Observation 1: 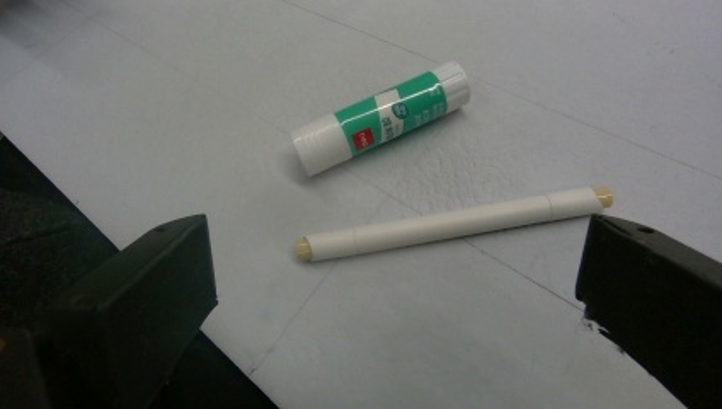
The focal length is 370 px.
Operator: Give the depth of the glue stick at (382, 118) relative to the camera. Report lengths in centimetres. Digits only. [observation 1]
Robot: 19.0
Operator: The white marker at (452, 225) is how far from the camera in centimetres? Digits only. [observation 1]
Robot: 17.4
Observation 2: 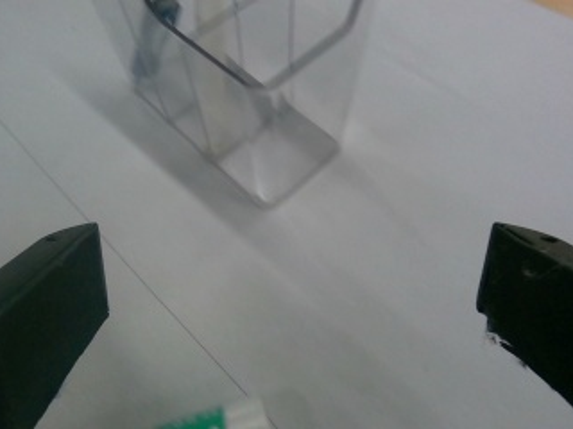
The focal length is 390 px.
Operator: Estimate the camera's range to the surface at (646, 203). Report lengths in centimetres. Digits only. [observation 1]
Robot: 17.5
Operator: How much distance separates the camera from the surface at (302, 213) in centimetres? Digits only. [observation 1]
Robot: 19.8
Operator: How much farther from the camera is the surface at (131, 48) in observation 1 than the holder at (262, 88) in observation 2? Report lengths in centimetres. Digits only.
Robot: 15.8
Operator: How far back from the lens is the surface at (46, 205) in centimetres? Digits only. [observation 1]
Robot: 22.2
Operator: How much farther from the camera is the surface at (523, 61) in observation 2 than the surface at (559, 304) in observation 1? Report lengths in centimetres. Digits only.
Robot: 8.6
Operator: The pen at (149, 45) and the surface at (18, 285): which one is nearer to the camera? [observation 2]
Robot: surface at (18, 285)
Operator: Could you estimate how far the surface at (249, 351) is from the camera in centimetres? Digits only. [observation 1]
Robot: 17.1
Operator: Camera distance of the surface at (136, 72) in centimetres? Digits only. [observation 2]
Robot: 20.9
